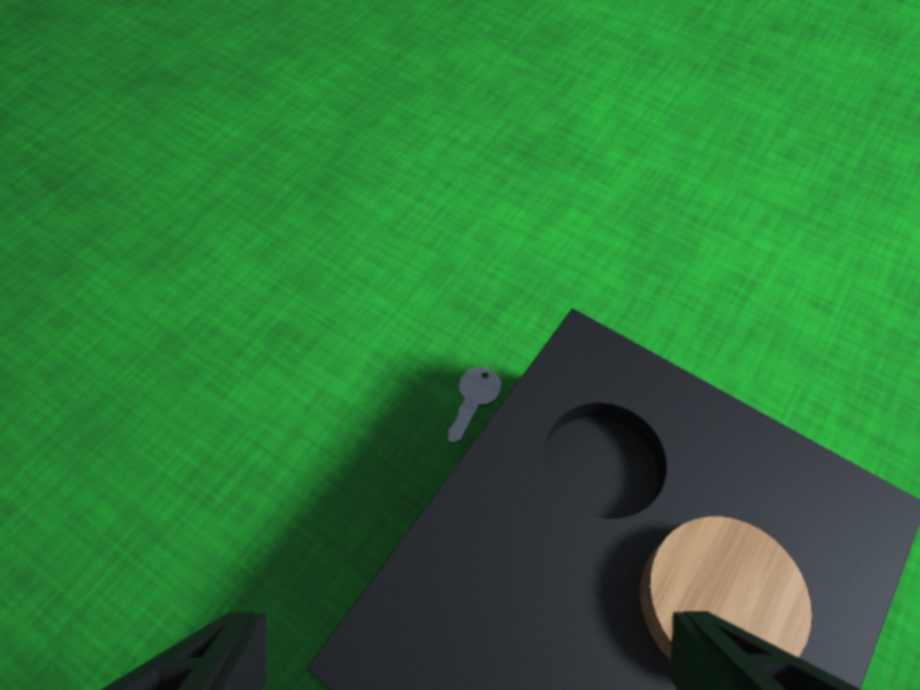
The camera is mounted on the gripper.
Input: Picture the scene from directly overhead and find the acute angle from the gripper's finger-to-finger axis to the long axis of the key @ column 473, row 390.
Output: 72 deg.
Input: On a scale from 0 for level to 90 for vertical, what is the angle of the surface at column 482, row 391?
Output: 0 deg.
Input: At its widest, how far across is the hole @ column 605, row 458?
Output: 2 in.
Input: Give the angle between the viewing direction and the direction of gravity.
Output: 30 deg.
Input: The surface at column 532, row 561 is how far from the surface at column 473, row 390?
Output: 5 in.
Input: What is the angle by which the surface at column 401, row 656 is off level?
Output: 0 deg.
